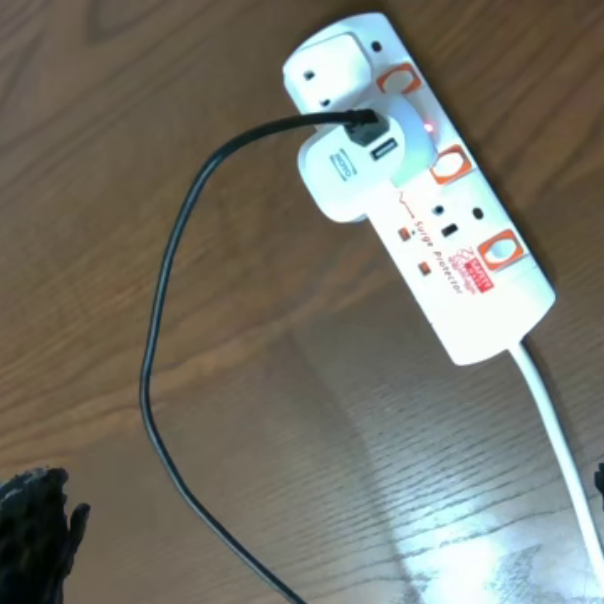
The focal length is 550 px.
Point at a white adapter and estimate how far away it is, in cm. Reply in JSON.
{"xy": [393, 175], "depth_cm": 27.4}
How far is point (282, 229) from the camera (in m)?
0.355
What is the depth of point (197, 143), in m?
0.368
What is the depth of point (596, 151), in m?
0.296
